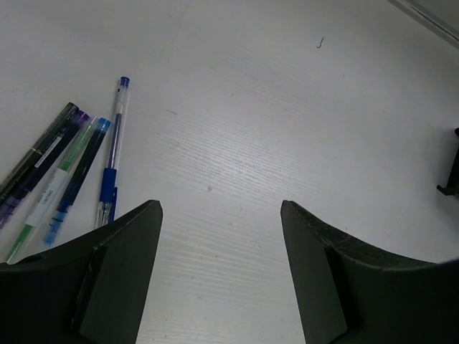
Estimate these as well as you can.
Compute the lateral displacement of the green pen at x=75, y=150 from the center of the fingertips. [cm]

left: 12.3 centimeters

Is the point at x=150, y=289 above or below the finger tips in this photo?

below

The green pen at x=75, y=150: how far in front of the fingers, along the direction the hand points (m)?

~0.080 meters

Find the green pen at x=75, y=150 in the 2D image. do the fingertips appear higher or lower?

lower

